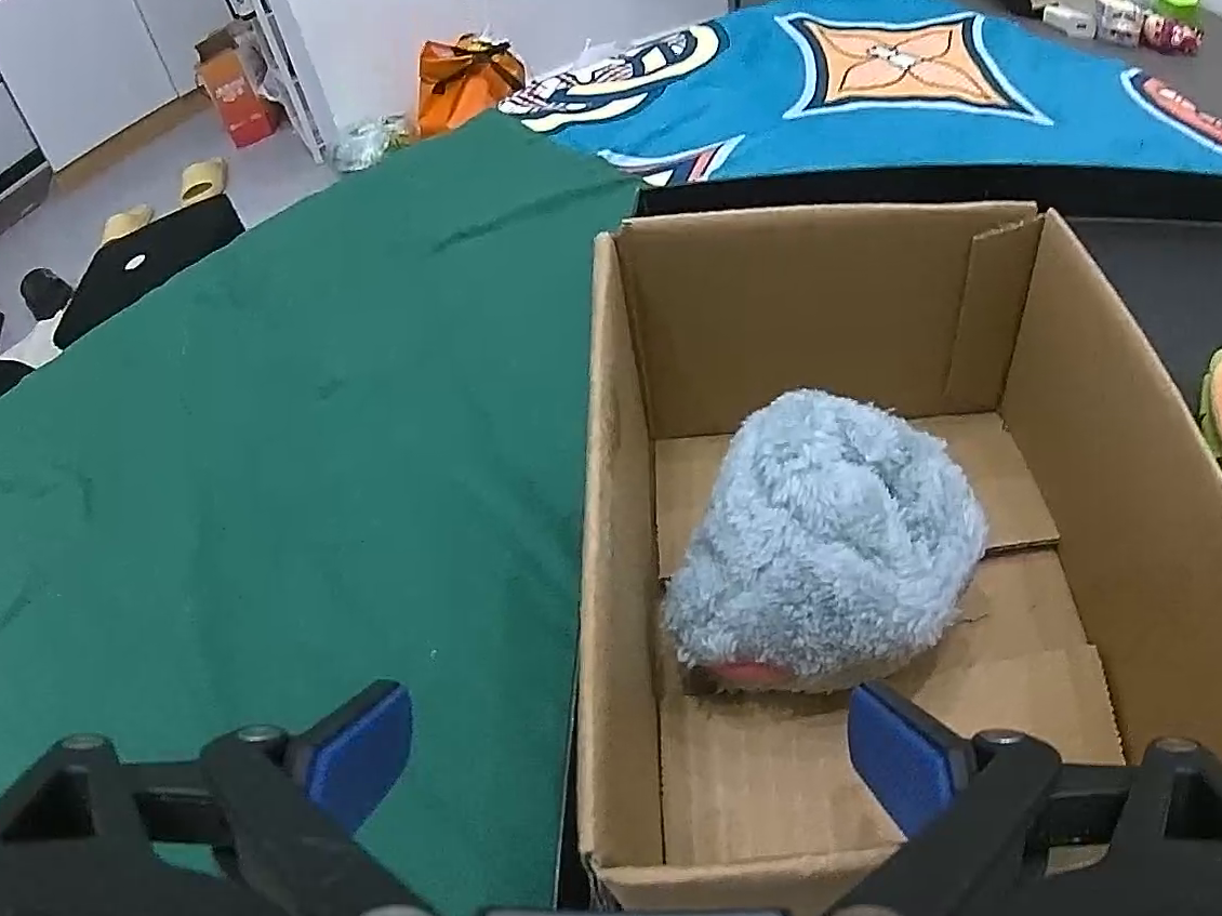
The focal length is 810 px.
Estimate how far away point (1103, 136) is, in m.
0.437
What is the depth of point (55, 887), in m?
0.054
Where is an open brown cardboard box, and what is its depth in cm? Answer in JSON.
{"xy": [1170, 473], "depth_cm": 18.0}
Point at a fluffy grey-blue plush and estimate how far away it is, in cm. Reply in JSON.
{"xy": [819, 543], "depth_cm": 20.6}
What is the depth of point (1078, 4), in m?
0.624
